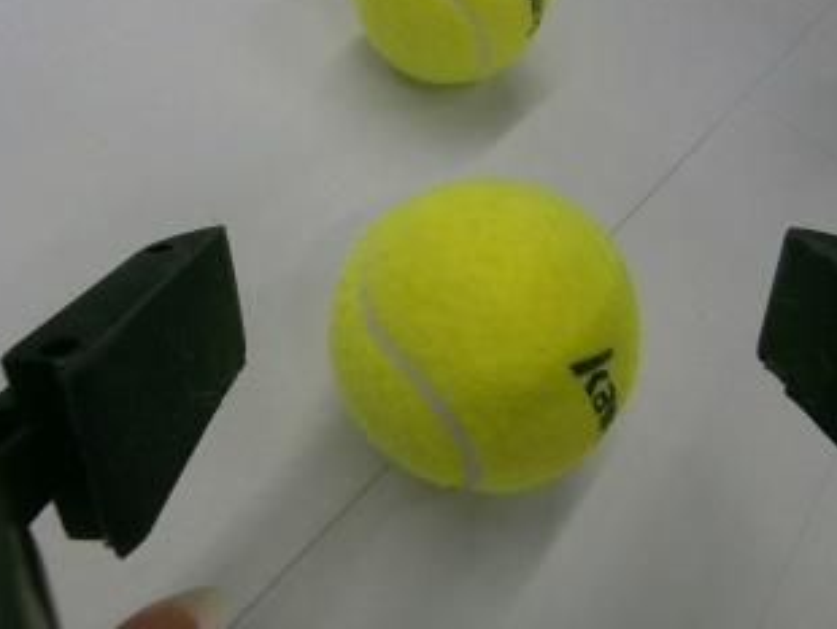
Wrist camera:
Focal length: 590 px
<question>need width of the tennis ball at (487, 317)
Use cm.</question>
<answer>5.8 centimeters</answer>
